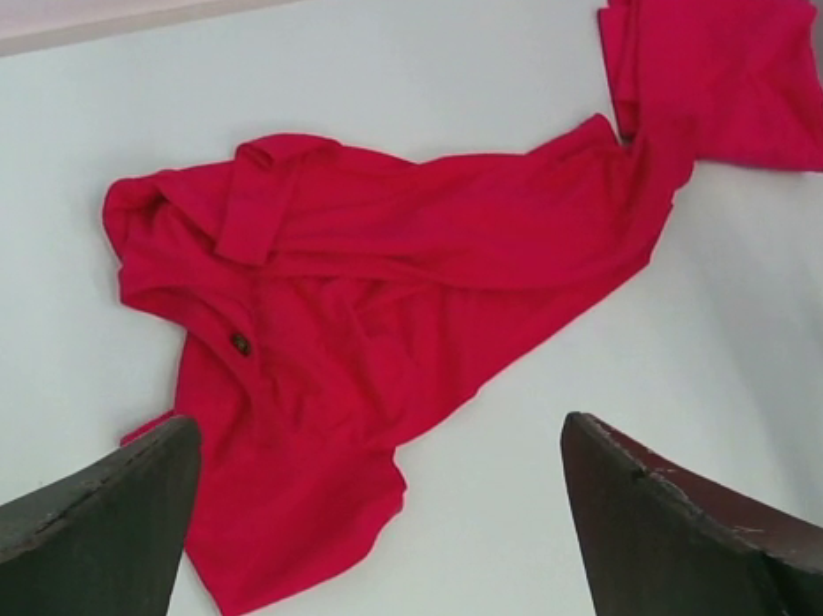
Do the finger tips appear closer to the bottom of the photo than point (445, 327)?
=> Yes.
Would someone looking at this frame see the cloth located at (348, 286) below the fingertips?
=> No.
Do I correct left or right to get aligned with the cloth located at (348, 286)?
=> Left.
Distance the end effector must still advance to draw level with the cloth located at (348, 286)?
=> 325 millimeters.
